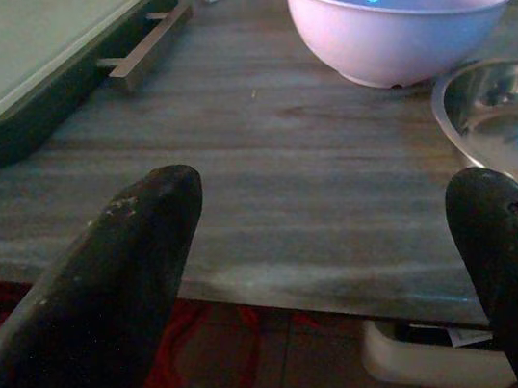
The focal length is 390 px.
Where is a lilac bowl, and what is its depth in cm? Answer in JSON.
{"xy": [390, 18], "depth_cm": 20.2}
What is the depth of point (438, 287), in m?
0.154
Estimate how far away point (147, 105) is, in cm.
25.3
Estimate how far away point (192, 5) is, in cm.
39.9
